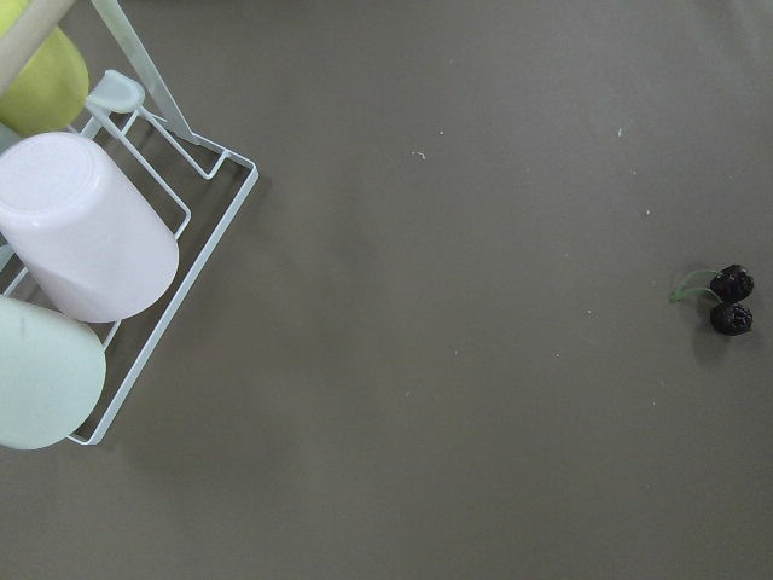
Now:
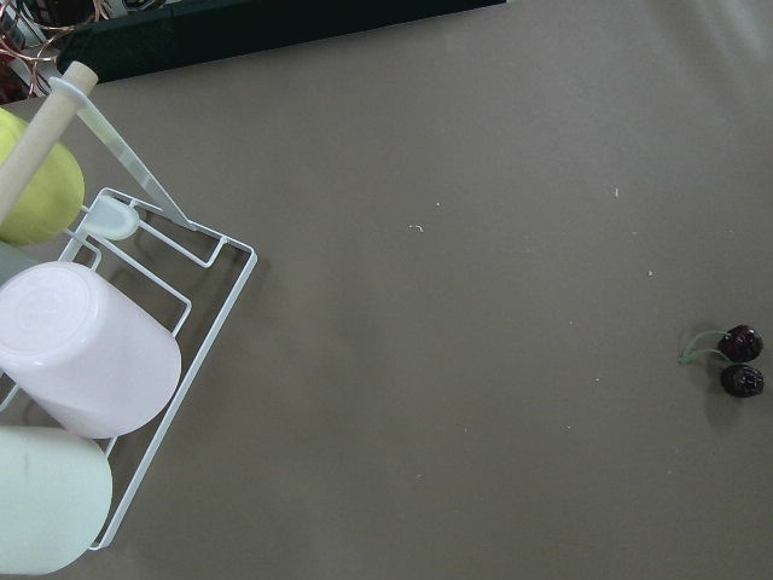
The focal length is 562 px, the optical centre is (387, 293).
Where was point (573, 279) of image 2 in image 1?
[571, 213]
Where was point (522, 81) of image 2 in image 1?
[532, 17]
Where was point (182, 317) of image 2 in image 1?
[183, 224]
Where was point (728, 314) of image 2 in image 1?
[723, 256]
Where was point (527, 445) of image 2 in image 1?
[515, 369]
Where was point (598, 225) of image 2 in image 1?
[599, 162]
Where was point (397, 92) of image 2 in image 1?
[407, 20]
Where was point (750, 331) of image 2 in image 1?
[743, 270]
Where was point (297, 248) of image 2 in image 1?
[299, 167]
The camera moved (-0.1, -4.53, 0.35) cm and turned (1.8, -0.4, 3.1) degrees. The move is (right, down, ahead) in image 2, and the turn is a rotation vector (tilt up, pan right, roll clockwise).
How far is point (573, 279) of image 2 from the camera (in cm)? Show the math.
Match in image 1: (571, 213)
Lens distortion: small
Without the rotation = (571, 213) rotated by (-1.8, 0.4, -3.1) degrees = (570, 221)
Shift in y = 221 - 279 = -58 px
Pixels from centre = 221 - 293 = -72 px
Depth = (focal length * move down - pixels from centre * move ahead) / shift = (562 * (-4.53) - (-72) * 0.35) / (-58) = (-2545.86 - (-25.2)) / (-58) = -2520.66 / (-58) = 43.5 cm
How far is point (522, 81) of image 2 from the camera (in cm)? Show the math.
Match in image 1: (532, 17)
Lens distortion: small
Without the rotation = (532, 17) rotated by (-1.8, 0.4, -3.1) degrees = (520, 31)
Shift in y = 31 - 81 = -50 px
Pixels from centre = 31 - 293 = -262 px
Depth = (focal length * move down - pixels from centre * move ahead) / shift = (562 * (-4.53) - (-262) * 0.35) / (-50) = (-2545.86 - (-91.7)) / (-50) = -2454.16 / (-50) = 49.1 cm
